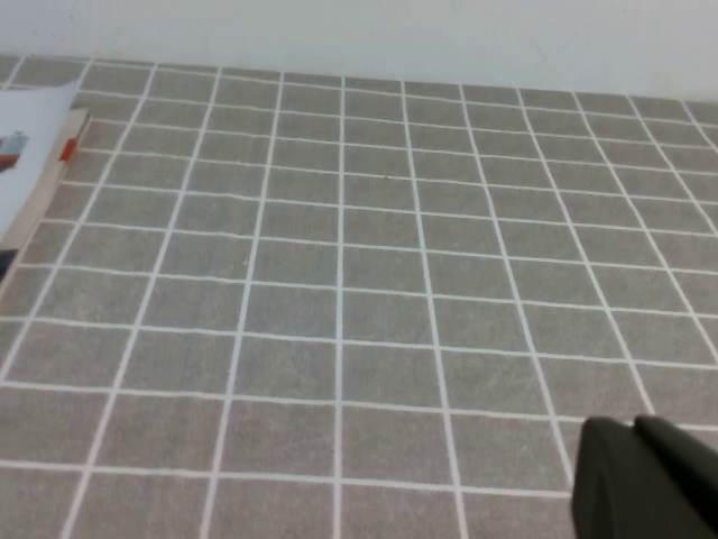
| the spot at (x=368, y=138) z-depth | 496 mm |
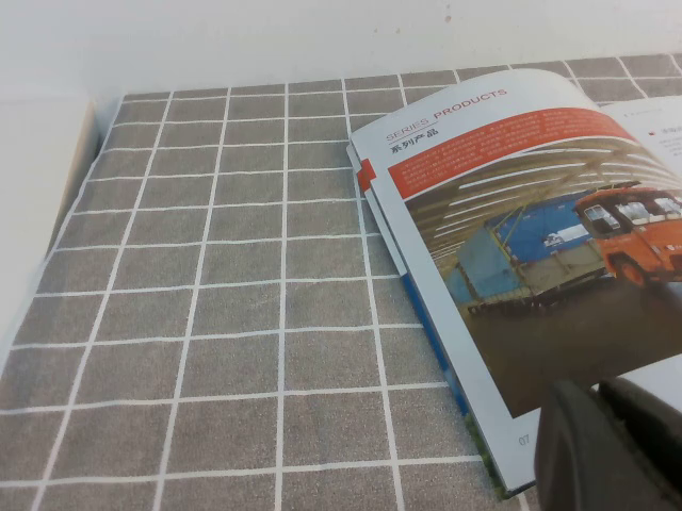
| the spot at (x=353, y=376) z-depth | 308 mm |
